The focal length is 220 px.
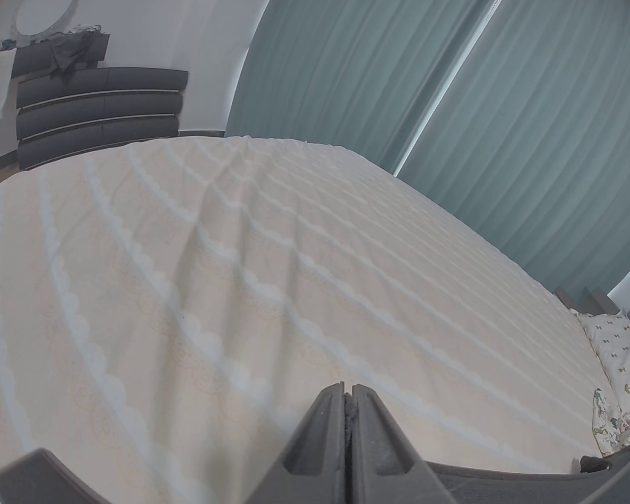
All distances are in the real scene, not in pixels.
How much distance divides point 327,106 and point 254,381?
1.676 m

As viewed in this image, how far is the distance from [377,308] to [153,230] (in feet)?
0.885

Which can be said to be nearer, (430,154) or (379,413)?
(379,413)

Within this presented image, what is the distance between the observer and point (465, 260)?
1.665 ft

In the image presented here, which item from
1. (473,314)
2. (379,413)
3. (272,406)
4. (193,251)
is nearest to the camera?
(379,413)

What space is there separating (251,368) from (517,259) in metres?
1.650

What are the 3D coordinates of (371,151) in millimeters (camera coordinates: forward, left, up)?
(1360, -349, 663)

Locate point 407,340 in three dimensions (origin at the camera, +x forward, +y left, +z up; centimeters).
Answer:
(22.0, -10.2, -9.8)

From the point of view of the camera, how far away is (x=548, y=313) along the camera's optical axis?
0.518m

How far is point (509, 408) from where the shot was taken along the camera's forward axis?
17.0 centimetres

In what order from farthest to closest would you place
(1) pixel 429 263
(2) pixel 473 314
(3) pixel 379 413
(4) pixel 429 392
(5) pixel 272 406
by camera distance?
1. (1) pixel 429 263
2. (2) pixel 473 314
3. (4) pixel 429 392
4. (5) pixel 272 406
5. (3) pixel 379 413

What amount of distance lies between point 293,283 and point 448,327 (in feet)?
0.724

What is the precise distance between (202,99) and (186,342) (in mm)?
2185

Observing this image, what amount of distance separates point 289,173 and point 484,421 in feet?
1.802

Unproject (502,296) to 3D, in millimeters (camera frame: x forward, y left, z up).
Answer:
(432, -472, -105)

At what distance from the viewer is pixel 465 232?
0.769 meters

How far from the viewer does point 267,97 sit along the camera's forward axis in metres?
1.598

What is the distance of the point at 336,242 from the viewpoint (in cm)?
32.8

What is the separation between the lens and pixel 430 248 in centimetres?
46.0

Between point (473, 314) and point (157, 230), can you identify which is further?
point (473, 314)

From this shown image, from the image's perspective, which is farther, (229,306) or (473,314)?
(473,314)

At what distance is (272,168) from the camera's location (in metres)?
0.475

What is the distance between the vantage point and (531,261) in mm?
1031
